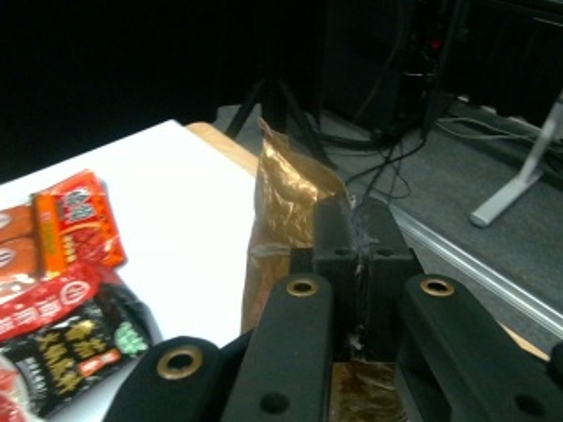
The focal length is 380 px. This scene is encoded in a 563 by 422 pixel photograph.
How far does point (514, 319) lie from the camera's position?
43.22 inches

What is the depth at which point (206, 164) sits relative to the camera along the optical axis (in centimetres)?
61.8

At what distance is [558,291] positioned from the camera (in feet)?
3.86

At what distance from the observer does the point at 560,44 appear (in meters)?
1.59

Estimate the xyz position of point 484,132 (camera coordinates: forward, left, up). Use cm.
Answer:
(183.8, -101.7, 39.2)

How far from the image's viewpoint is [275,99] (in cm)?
167.3

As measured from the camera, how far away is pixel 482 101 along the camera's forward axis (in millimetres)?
1976

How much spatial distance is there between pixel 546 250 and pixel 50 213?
1476mm

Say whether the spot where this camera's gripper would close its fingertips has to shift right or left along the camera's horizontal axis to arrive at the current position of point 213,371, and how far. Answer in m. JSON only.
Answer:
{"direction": "left", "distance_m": 0.027}

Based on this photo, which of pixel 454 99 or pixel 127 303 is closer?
pixel 127 303

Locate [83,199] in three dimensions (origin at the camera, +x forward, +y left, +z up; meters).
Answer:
(0.547, 0.272, 0.016)

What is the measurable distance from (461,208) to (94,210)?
1.34 meters

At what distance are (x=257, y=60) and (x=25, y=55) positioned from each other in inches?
32.39

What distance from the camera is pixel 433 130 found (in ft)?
6.13

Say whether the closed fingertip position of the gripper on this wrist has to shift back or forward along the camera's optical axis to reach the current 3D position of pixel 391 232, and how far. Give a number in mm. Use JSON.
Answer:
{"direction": "back", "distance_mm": 25}

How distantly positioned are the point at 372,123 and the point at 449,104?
636mm

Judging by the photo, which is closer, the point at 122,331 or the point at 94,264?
the point at 122,331

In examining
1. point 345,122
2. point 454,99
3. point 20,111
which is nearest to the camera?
point 20,111

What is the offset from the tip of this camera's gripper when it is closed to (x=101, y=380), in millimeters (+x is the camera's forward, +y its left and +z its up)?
(234, 174, -143)

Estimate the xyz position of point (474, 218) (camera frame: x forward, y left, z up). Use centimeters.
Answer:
(138.6, -72.4, -3.0)

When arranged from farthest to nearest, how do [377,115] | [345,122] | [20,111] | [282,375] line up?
[345,122] > [377,115] > [20,111] > [282,375]

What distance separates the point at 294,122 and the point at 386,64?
1.549ft

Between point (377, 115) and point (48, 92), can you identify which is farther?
point (377, 115)

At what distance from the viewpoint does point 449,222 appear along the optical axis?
55.35 inches

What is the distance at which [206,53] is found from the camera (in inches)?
58.10

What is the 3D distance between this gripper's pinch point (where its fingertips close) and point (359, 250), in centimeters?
3.0

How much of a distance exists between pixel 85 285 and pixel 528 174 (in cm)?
163.4
